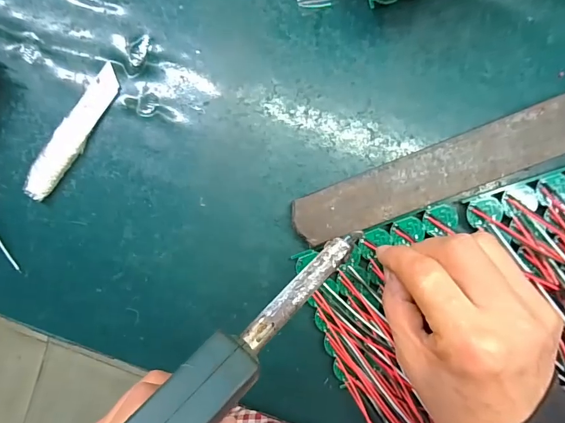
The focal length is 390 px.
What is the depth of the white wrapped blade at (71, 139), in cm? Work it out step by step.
Edge pixels: (116, 76), (27, 195)
True size ≈ 10.5 cm
Size in the image = √((116 − 27)² + (195 − 76)²) = 149 px
Distance = focal length × true size ÷ size in the image = 390 × 10.5 ÷ 149 = 27.5 cm
